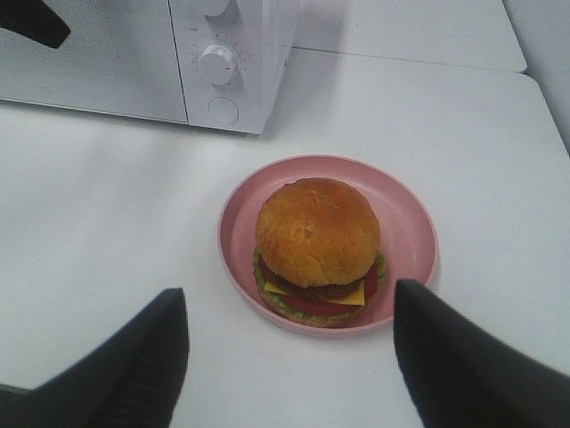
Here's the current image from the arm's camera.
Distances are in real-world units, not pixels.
the spot at pixel 268,307–the spot at pixel 464,354 distance ... 0.312 m
farther one between the spot at pixel 541,354 and the spot at pixel 349,31 ... The spot at pixel 349,31
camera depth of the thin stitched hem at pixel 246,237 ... Not visible
pink plate visible ... Yep
